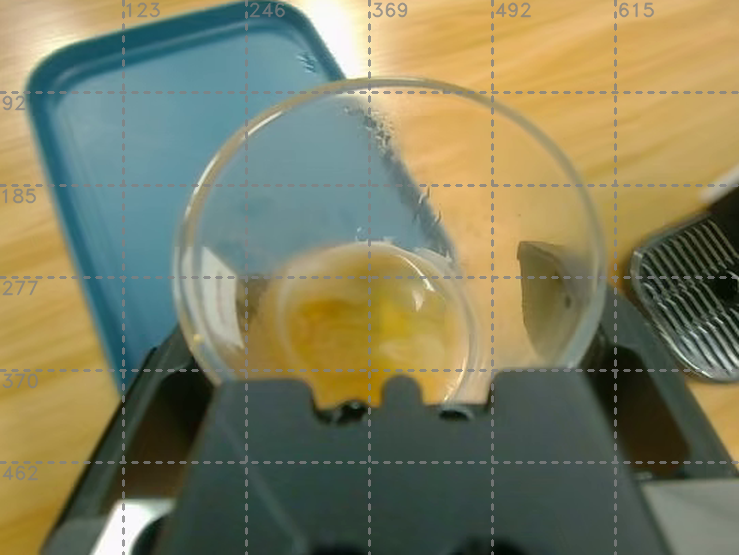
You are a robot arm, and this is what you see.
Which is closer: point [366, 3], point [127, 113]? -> point [127, 113]
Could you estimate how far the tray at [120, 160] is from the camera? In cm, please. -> 22.9 centimetres
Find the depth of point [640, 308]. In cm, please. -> 20.1 centimetres
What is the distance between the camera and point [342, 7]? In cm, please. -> 29.1 centimetres
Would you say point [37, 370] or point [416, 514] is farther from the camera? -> point [37, 370]
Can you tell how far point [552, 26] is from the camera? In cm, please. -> 30.5 centimetres
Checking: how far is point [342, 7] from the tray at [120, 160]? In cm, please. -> 18.1 centimetres
